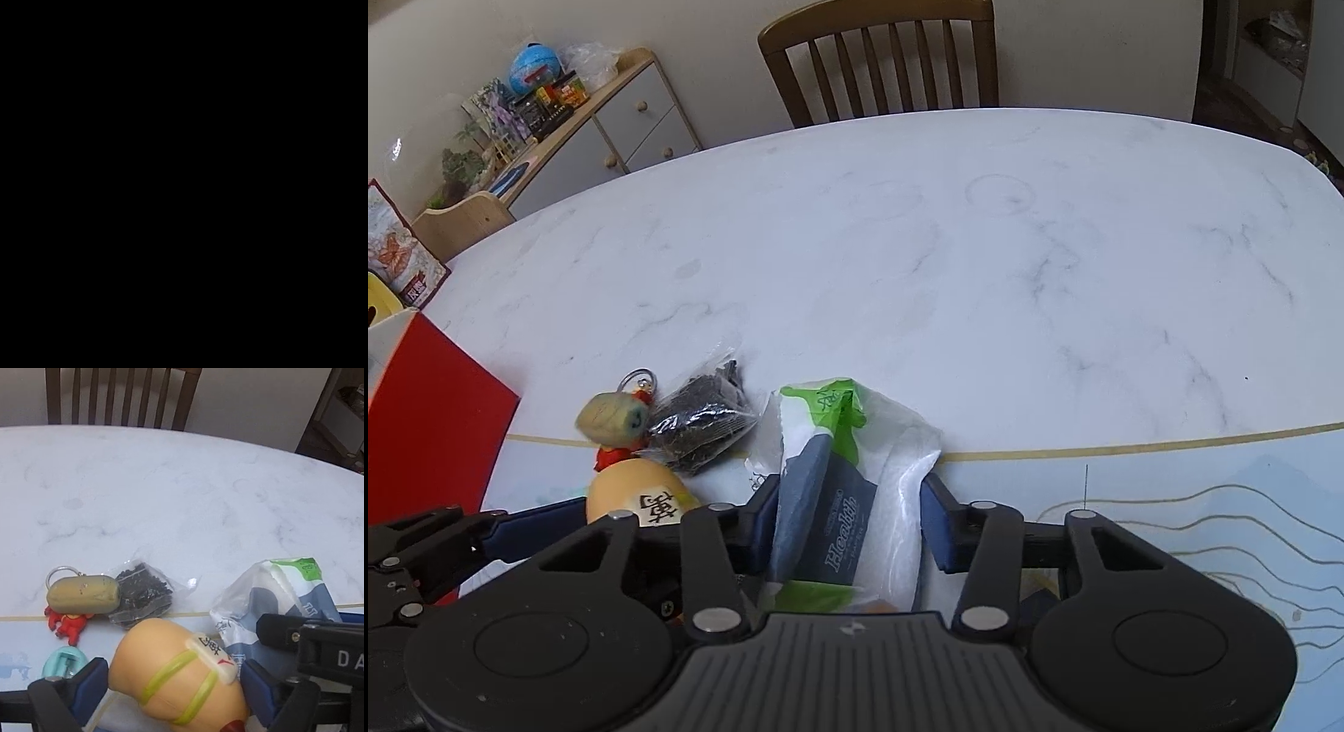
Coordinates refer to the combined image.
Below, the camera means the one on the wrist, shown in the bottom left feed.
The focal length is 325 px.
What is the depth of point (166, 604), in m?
0.231
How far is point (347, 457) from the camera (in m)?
2.052
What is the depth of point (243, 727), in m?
0.129
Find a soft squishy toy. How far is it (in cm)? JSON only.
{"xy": [179, 680], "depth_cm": 12.9}
